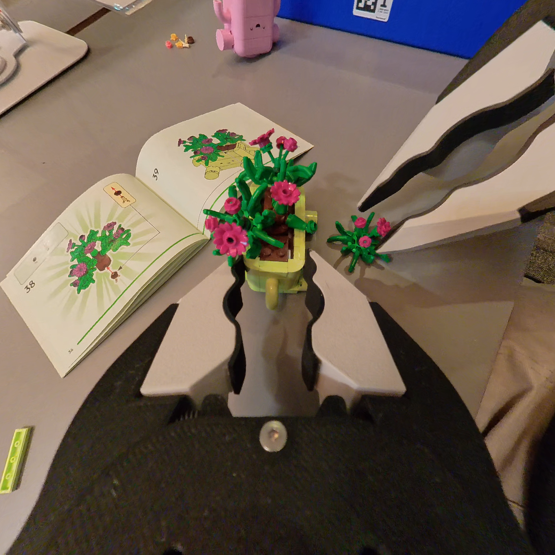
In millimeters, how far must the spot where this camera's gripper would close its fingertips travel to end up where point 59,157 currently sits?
258

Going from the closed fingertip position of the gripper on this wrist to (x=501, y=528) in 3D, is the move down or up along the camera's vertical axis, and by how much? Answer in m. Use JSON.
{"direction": "down", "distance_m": 0.059}

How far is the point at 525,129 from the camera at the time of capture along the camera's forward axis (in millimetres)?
205

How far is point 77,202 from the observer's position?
190 millimetres

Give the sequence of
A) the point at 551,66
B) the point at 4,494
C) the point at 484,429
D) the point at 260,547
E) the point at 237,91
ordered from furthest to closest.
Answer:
1. the point at 237,91
2. the point at 484,429
3. the point at 4,494
4. the point at 551,66
5. the point at 260,547

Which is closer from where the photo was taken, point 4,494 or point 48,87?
point 4,494

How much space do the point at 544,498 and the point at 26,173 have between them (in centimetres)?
47.5

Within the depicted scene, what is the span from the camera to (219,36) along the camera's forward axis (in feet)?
0.806

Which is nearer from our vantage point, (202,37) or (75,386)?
(75,386)

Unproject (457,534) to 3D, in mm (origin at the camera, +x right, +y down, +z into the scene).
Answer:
(30, 42, 38)

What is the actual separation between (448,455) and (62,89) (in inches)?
17.92

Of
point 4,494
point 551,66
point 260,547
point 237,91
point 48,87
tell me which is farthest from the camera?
point 48,87

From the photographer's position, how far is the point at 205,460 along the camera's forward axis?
0.047 meters

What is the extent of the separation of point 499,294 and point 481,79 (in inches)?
4.99

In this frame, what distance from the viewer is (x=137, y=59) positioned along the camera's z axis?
0.947 ft

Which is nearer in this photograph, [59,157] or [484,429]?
[484,429]

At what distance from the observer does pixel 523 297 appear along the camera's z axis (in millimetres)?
202

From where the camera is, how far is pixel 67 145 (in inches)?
9.51

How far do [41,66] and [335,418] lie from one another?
1.604 feet

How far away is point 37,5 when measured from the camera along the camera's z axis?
14.20 inches

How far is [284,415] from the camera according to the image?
0.141 metres

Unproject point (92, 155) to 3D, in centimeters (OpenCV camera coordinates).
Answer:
(-18.6, -12.3, 23.4)

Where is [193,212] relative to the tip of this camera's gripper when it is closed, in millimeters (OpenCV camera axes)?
(-68, -38, 35)

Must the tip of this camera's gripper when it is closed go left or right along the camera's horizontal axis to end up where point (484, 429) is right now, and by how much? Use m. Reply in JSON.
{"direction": "right", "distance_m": 0.161}

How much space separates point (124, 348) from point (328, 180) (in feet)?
0.675

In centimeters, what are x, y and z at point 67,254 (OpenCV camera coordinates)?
(-16.1, -1.7, 17.9)

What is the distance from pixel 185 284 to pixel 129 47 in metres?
0.348
